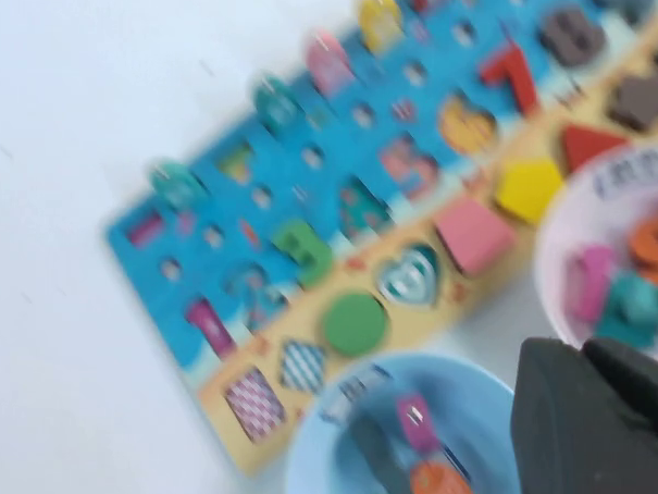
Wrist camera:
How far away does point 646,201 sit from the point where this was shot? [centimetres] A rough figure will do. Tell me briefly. The depth of point 646,201 is 34 cm.
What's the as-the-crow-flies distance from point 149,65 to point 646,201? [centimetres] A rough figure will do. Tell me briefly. Measured in 3D, the distance from point 149,65 to point 646,201 is 33 cm.
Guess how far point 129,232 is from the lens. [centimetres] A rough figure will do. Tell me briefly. From the viewpoint of this photo, point 129,232 is 42 cm away.
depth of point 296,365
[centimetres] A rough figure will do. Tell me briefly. Measured from the camera, point 296,365 is 37 cm away.
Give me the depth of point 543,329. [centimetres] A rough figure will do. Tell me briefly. The range from the camera to point 543,329 is 34 cm.
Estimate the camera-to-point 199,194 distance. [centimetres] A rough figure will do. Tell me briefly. Point 199,194 sits 41 cm from the camera.
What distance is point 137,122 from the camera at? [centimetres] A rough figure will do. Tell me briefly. In camera coordinates, point 137,122 has a depth of 46 cm.
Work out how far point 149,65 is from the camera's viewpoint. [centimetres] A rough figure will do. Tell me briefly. In this image, the depth of point 149,65 is roughly 47 cm.
